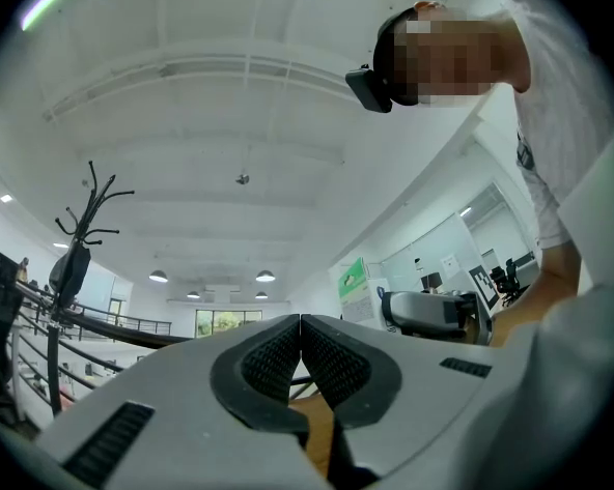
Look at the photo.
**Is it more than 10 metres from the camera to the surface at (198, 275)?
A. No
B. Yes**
A. No

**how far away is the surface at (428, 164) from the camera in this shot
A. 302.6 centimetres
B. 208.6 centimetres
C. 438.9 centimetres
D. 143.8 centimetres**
D. 143.8 centimetres

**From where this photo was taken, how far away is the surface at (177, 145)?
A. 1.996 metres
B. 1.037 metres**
A. 1.996 metres

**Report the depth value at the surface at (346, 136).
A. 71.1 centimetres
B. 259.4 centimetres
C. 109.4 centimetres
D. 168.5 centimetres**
B. 259.4 centimetres

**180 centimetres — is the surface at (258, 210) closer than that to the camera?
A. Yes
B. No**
B. No

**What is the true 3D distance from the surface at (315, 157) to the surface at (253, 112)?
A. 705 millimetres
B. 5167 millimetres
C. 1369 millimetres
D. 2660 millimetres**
C. 1369 millimetres

